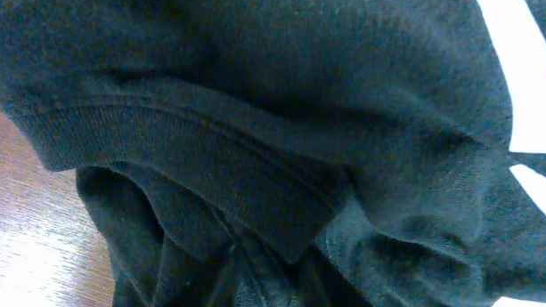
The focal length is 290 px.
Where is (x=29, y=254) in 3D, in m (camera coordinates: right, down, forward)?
(-0.160, 0.067, 0.185)

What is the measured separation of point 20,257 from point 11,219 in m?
0.026

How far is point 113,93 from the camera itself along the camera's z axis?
0.090 metres

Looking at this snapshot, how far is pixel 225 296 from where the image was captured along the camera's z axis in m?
0.076

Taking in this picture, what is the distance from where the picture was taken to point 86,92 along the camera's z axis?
3.51 inches

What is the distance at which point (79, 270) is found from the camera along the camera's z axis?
180 mm

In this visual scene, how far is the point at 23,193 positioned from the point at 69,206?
0.116 ft

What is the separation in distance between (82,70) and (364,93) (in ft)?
0.328

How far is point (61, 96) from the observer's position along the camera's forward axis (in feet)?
0.290

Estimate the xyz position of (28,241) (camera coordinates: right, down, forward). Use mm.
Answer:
(-160, 58, 184)

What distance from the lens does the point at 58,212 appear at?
0.178 m

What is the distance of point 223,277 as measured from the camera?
72 mm

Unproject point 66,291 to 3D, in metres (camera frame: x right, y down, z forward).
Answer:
(-0.134, 0.090, 0.183)

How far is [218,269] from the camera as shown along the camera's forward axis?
0.073 metres

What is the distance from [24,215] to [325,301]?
21.2cm

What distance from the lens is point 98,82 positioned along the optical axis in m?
0.089

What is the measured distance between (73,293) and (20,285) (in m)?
0.041
